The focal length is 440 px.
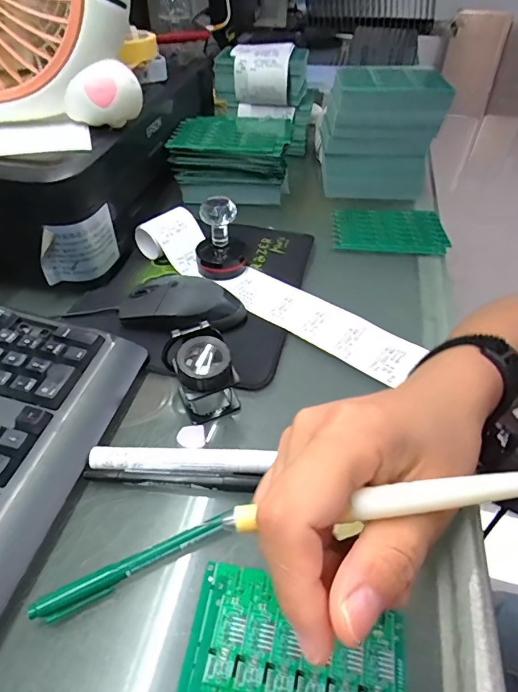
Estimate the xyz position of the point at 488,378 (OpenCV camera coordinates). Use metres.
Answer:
(0.118, 0.016, 0.225)

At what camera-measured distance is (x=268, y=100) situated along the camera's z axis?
2.105ft

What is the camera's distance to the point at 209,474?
0.293 meters

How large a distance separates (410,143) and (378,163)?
4.4cm

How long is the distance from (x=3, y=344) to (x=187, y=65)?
53.0 cm

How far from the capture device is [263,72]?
61.5 cm

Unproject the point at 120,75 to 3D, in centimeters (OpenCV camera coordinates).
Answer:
(-12.9, -25.1, 40.7)

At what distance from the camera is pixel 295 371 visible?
1.225 ft

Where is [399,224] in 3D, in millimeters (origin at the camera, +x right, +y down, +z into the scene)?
(174, -149, 542)

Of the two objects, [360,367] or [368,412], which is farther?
[360,367]

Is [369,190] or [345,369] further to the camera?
[369,190]

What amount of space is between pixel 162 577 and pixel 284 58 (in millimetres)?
655

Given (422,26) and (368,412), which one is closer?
(368,412)

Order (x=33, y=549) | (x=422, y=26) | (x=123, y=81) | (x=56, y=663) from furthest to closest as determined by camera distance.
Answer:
(x=422, y=26)
(x=123, y=81)
(x=33, y=549)
(x=56, y=663)

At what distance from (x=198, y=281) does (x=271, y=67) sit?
394 millimetres

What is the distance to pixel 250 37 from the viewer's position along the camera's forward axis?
1.184m

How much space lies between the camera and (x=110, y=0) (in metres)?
0.367

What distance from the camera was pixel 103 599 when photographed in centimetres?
24.7

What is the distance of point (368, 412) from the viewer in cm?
15.6

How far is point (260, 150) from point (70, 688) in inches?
20.07

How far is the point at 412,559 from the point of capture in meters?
0.140

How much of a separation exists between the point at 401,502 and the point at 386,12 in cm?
163.3

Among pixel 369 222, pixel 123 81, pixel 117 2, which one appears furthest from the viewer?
pixel 369 222
